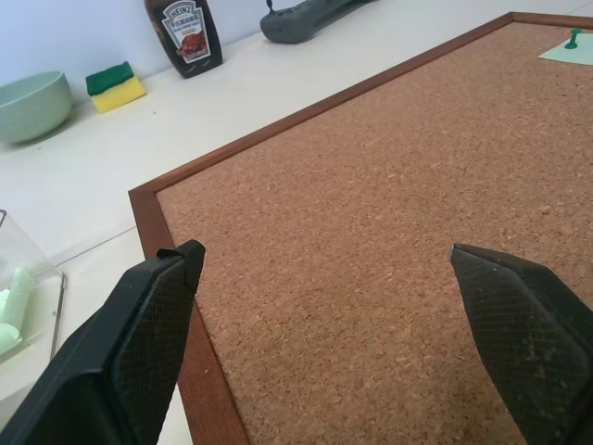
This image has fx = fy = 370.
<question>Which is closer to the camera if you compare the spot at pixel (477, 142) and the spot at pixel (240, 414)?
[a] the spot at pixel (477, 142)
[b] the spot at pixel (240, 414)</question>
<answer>b</answer>
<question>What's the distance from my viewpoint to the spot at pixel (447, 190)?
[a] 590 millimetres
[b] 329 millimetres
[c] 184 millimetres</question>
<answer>c</answer>
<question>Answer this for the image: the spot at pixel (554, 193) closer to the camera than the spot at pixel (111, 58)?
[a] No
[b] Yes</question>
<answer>b</answer>
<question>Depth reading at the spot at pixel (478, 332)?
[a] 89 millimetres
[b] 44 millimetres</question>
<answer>a</answer>
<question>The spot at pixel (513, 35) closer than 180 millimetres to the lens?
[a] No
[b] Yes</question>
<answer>a</answer>
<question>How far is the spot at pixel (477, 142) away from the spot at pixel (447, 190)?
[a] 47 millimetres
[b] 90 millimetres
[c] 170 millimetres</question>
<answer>a</answer>
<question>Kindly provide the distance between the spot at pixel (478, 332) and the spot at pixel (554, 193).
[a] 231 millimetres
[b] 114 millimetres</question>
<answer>b</answer>
